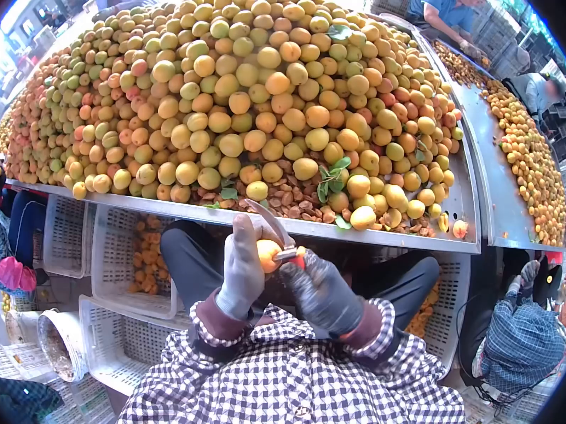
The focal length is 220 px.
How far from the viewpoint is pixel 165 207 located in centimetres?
38.8

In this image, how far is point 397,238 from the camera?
15.33 inches

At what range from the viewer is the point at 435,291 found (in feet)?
2.251

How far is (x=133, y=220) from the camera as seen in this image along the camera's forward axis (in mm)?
782

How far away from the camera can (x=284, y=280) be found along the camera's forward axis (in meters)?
0.233

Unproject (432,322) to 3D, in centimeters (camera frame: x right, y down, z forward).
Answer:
(64.8, 46.6, 67.8)

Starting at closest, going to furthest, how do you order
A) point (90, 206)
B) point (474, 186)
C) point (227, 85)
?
point (227, 85) → point (474, 186) → point (90, 206)

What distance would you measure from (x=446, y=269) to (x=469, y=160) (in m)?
0.491

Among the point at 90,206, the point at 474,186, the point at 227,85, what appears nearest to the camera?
the point at 227,85

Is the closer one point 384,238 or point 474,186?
point 384,238

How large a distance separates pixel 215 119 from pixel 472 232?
708mm

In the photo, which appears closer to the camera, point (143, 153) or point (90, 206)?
point (143, 153)

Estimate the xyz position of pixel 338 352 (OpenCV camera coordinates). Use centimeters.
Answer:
(8.8, 21.5, 27.7)

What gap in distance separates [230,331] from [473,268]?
84.1 cm

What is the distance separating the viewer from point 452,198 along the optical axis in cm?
48.6

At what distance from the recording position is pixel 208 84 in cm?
36.9

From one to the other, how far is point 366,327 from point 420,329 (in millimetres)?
786

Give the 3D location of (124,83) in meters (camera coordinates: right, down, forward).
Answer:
(-0.374, -0.313, 0.345)

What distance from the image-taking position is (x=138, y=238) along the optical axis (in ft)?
2.563

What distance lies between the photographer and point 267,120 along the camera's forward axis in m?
0.395

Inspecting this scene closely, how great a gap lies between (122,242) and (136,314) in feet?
1.123

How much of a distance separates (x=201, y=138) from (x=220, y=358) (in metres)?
0.378
